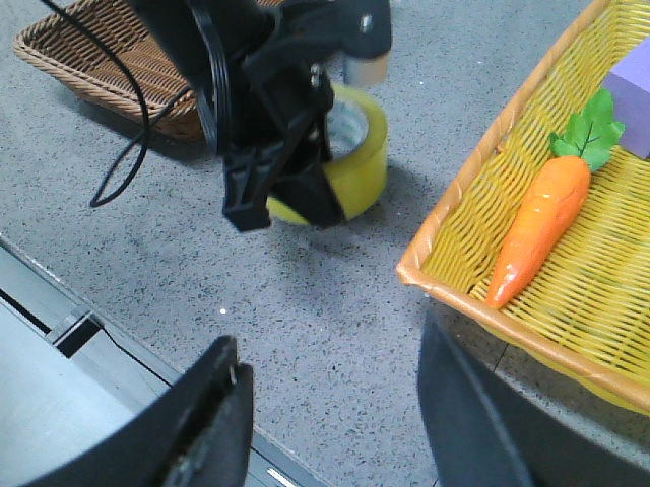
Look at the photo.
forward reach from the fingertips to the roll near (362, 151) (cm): 24.8
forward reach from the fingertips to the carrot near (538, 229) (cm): 22.5
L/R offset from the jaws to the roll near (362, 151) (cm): right by 2.3
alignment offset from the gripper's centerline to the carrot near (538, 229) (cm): right by 14.3, down by 4.8
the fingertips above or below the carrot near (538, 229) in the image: below
